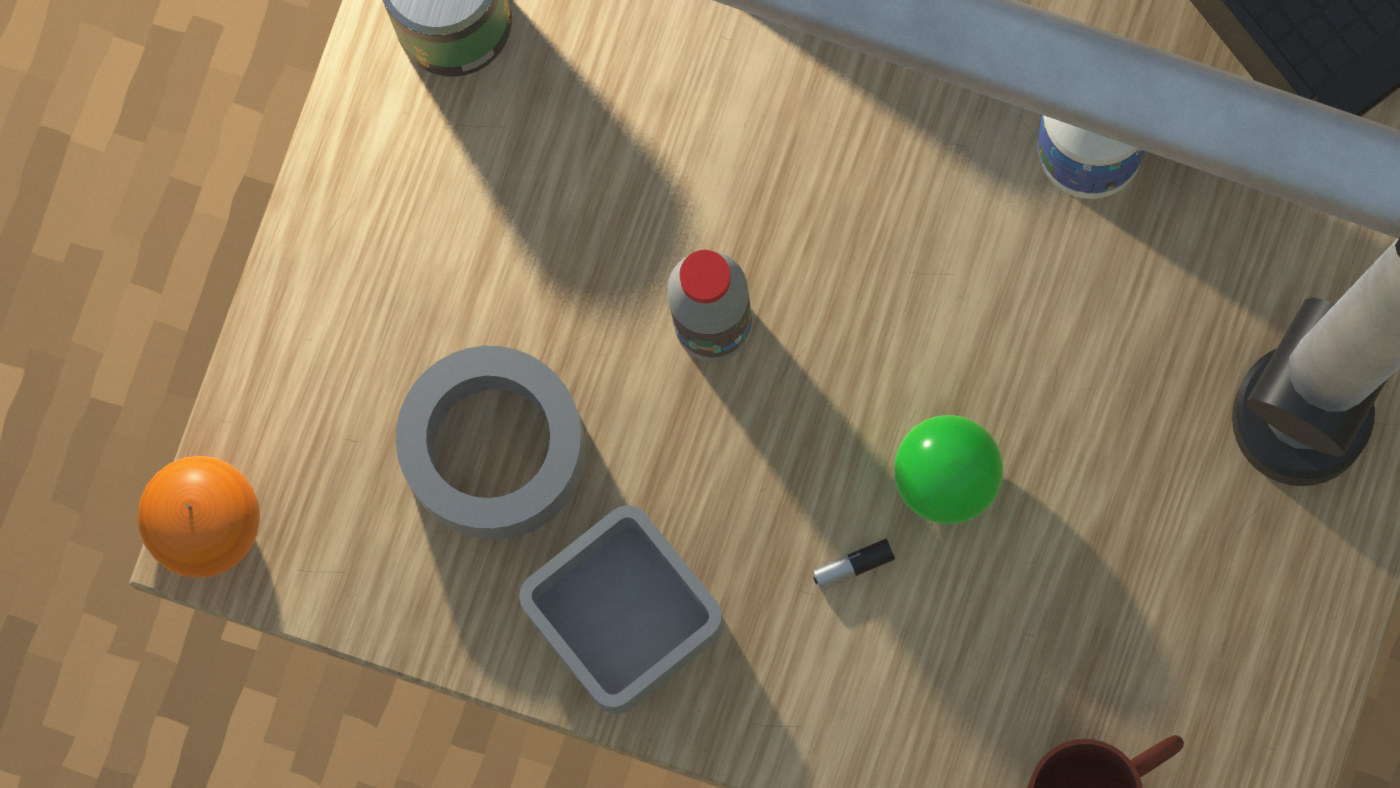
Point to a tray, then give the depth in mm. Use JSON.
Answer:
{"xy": [622, 609], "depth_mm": 2697}

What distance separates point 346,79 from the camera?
276.6 cm

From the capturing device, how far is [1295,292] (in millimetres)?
2720

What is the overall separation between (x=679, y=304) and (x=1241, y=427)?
1.168 ft

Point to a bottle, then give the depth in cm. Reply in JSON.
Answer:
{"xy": [710, 305], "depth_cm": 259.9}

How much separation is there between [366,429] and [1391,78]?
67.6 cm

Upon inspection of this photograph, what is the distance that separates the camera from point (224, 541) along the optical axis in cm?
265.7

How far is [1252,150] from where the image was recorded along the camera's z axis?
208.0 centimetres

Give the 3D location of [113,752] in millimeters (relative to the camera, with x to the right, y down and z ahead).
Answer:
(-455, 278, 3393)

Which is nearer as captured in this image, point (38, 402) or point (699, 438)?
point (699, 438)

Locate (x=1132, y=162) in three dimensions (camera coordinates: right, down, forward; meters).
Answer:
(0.264, -0.142, 2.673)

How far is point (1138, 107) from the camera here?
2.10 m

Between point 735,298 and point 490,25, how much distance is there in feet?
0.79

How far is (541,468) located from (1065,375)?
332 millimetres

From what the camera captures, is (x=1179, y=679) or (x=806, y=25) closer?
(x=806, y=25)

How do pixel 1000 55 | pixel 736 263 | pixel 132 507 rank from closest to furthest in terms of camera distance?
pixel 1000 55 < pixel 736 263 < pixel 132 507

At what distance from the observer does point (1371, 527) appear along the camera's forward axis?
8.831 ft

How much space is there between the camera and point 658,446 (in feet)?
8.91

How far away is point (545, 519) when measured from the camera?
269.9 centimetres
